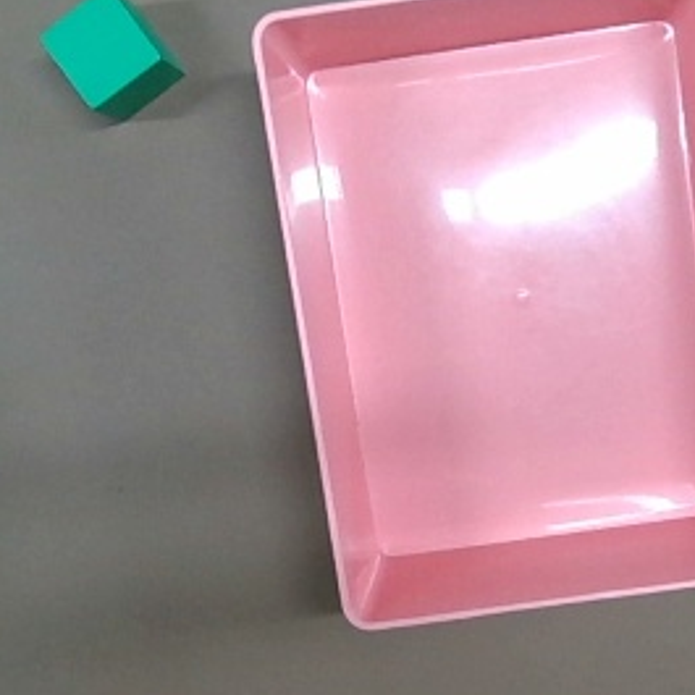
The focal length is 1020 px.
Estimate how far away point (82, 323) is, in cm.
61.8
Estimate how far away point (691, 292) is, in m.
0.609
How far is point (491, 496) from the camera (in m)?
0.631
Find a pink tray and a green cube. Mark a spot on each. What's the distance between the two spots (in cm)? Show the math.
Pink tray: pixel (515, 166), depth ≈ 59.9 cm
Green cube: pixel (106, 48), depth ≈ 54.6 cm
Gap in the image plane ≈ 23.0 cm
Depth gap = 59.9 − 54.6 = 5.3 cm
Total distance = √(gap in the image plane² + depth gap²) = √(23.0² + 5.3²) = 23.6 cm
